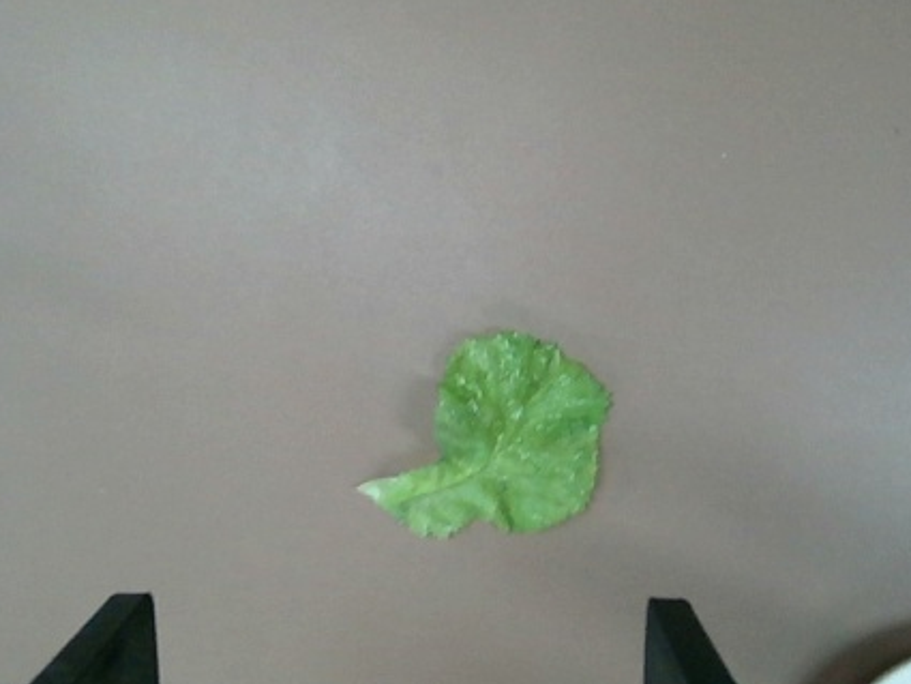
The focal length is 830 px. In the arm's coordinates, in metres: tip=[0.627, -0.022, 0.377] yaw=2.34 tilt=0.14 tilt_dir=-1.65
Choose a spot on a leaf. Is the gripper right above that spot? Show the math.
Leaf: pixel (519, 408)
Going straight down, the gripper lands at: (490, 434)
Gap right in the image ≈ 0.019 m
Gap up in the image ≈ 0.017 m
Image right, in the arm's axes = (cos(yaw), sin(yaw)) = (cos(2.34), sin(2.34)) = (-0.696, 0.718)
Image up, in the arm's axes = (-sin(yaw), cos(yaw)) = (-0.718, -0.696)
Move = gap right · image right + gap up · image up = 0.019 · (-0.696, 0.718) + 0.017 · (-0.718, -0.696) = (-0.025, 0.002) m
Target = tip + move = (0.627, -0.022) + (-0.025, 0.002) = (0.602, -0.020) m
Length of the move = √((-0.025)² + 0.002²) = 0.025 m
Lined up (within 0.02 m)? 0.025 ≥ 0.02, so no
